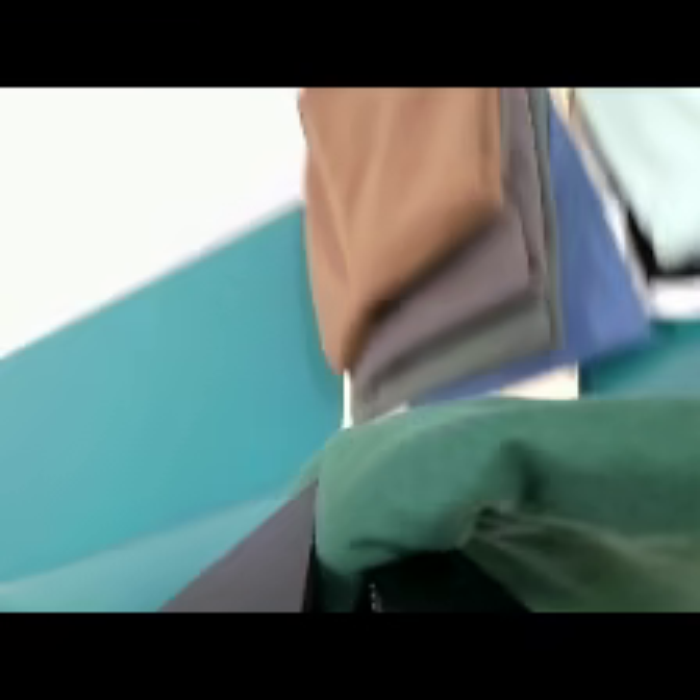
The surface at 304,529 and the surface at 307,535 are 2 mm apart.
Measured from the camera, the surface at 304,529 is 137 mm away.
From the viewpoint of this photo, the surface at 307,535 is 135 mm away.
